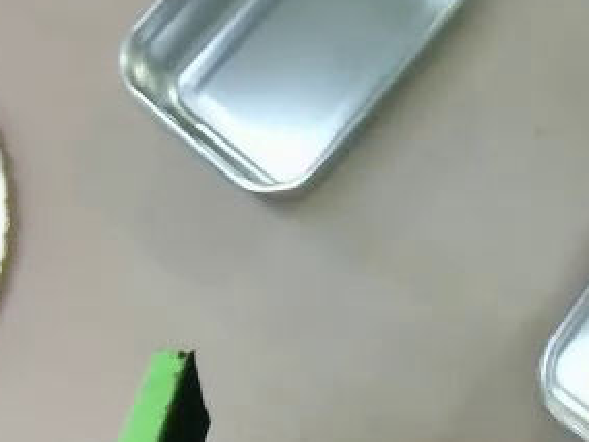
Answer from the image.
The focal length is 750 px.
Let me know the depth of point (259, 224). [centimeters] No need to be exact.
41
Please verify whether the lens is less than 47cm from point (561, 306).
yes
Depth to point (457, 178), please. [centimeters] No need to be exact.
40
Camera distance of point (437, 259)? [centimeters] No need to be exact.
39
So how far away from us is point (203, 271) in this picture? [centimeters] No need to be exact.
41
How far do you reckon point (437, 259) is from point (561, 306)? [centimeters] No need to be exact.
7
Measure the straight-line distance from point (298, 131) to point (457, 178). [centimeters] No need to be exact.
9
